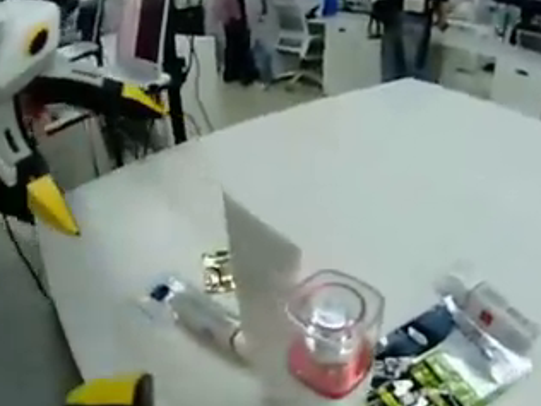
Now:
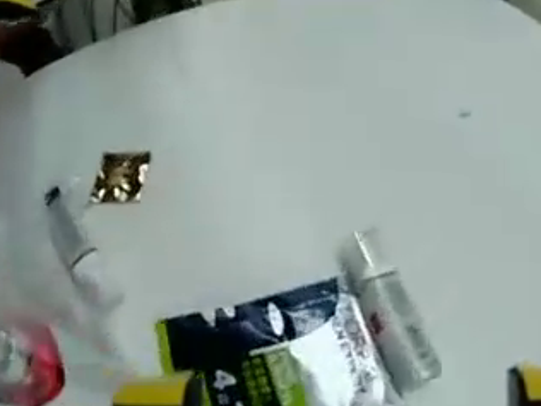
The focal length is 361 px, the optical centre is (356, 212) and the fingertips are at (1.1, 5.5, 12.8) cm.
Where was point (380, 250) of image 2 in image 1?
[468, 272]
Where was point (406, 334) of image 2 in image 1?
[509, 315]
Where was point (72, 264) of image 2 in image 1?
[230, 336]
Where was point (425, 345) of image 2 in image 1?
[522, 318]
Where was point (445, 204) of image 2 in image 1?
[486, 241]
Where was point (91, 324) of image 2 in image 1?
[258, 385]
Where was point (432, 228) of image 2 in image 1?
[485, 258]
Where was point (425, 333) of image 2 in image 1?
[518, 311]
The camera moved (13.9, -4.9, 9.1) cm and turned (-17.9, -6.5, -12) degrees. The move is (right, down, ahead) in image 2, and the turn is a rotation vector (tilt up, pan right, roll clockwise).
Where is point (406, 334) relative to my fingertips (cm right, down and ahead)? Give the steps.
In image 1: (509, 315)
Lens distortion: too large to triangulate
Depth by eye ≈ 22.8 cm
Right of the camera ≈ 3.3 cm
Down from the camera ≈ 8.2 cm
From the fingertips = (right, down, depth) − fingertips = (3.3, 8.2, 22.8) − (1.1, 5.5, 12.8) = (2.2, 2.7, 10.0) cm
Between the fingers? no
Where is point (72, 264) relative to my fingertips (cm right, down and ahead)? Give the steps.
In image 1: (230, 336)
Lens distortion: too large to triangulate
Depth by eye ≈ 21.4 cm
Right of the camera ≈ -22.1 cm
Down from the camera ≈ 4.1 cm
From the fingertips = (right, down, depth) − fingertips = (-22.1, 4.1, 21.4) − (1.1, 5.5, 12.8) = (-23.2, -1.4, 8.6) cm
Between the fingers? no
